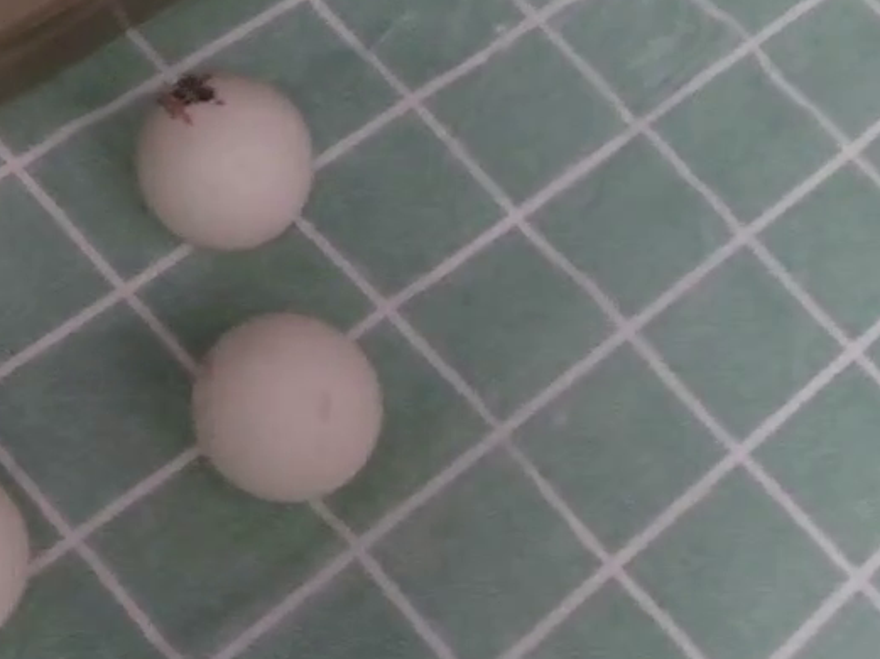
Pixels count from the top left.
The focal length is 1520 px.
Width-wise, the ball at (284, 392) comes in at 38 millimeters.
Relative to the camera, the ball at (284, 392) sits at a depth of 298 millimeters.
